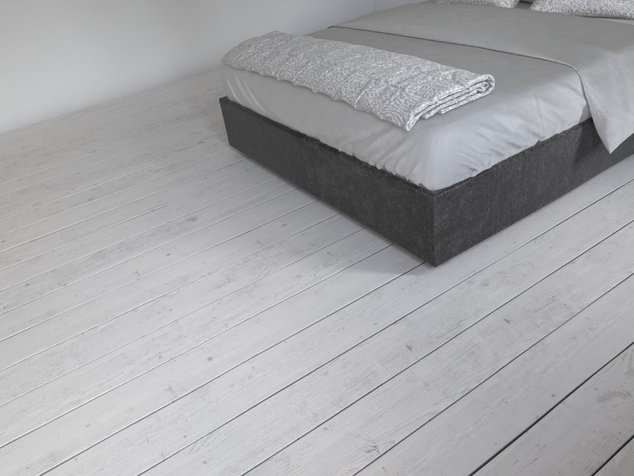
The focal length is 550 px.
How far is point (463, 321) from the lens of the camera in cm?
173

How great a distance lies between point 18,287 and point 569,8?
2732 millimetres

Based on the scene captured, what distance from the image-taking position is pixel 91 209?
2761 millimetres

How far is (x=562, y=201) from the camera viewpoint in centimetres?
224

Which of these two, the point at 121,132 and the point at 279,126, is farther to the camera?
the point at 121,132

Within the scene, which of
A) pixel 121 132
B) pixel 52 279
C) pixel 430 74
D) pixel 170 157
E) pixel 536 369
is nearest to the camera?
pixel 536 369

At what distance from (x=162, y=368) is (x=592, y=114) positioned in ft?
5.81

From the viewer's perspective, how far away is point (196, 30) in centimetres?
459

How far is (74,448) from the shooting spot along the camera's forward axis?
151 cm

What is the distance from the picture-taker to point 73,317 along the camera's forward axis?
6.60 ft

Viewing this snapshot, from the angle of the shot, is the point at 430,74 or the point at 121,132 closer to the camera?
the point at 430,74

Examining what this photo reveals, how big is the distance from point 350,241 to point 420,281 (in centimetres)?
38

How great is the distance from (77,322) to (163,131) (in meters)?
1.90

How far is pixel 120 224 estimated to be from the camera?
2.58 meters

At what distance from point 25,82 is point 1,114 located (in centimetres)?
30

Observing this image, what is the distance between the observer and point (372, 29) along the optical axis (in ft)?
9.31

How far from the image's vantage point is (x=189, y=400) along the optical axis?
1.60 m

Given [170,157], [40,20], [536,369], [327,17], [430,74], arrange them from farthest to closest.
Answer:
[327,17], [40,20], [170,157], [430,74], [536,369]

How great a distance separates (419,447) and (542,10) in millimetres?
2205

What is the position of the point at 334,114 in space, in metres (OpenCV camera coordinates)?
(0.07, -0.45, 2.06)

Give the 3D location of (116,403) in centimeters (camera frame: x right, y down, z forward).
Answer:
(-59, 50, 163)

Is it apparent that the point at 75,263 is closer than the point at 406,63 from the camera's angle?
No

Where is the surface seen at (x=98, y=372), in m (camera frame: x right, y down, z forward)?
(-0.70, 0.43, 1.75)
